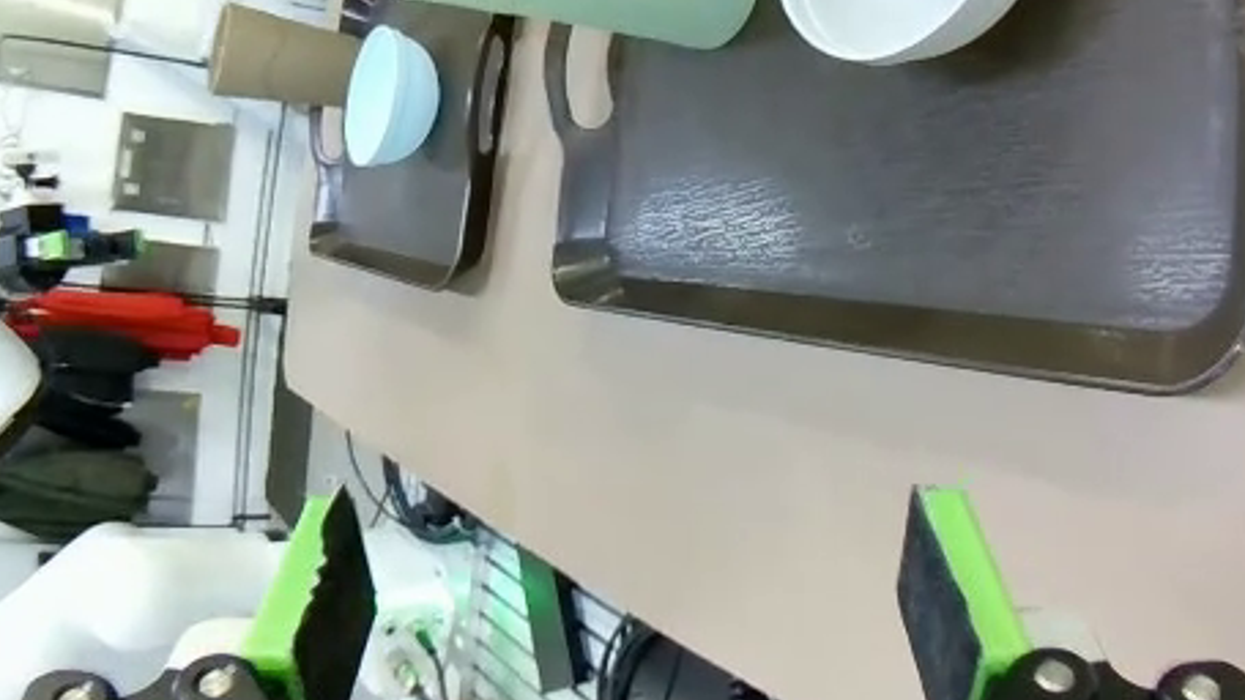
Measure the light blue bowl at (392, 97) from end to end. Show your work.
Real size ≈ 10.2 cm
Edge pixels: (392, 31), (392, 162)
Size in the image = 162 - 31 = 131 px
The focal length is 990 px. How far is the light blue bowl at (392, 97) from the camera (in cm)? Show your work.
Distance = focal length · real size / size in the image = 990 · 10.2 / 131 = 77.1 cm
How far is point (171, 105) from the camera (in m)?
4.015
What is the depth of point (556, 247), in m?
0.562
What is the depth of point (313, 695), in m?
0.117
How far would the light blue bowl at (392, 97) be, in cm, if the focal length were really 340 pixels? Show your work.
Distance = focal length · real size / size in the image = 340 · 10.2 / 131 = 26.5 cm
